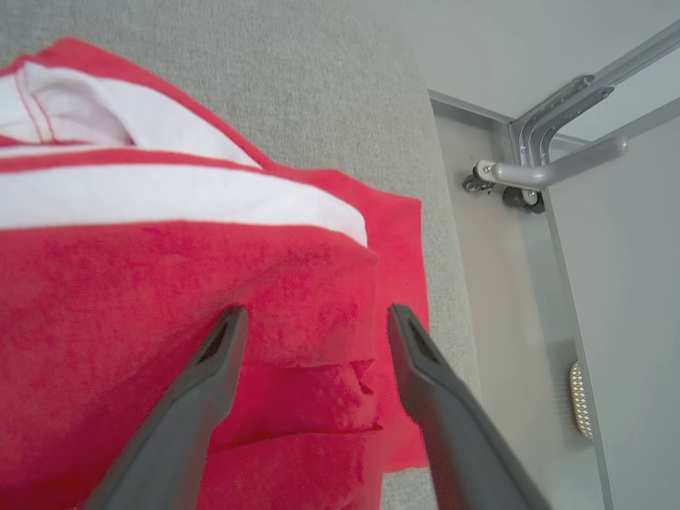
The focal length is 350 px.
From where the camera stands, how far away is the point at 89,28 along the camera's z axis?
0.543ft

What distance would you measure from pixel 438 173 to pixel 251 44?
5.68 inches

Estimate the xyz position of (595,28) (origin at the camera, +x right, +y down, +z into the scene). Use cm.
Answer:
(40.8, -36.2, 60.2)

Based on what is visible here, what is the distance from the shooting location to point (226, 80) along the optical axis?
0.193 metres

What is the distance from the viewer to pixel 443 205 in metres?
0.248

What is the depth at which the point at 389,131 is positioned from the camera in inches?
9.57

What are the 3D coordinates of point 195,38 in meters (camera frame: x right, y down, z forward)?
(-0.079, -0.117, 0.191)

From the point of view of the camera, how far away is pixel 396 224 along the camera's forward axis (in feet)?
0.679

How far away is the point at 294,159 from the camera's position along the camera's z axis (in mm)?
199

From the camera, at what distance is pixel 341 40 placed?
0.247 meters

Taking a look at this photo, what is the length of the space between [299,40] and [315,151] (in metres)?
0.079

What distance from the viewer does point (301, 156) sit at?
0.665ft

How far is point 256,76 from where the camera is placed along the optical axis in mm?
203

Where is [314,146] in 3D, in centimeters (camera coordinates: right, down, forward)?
(-1.5, -6.2, 20.8)
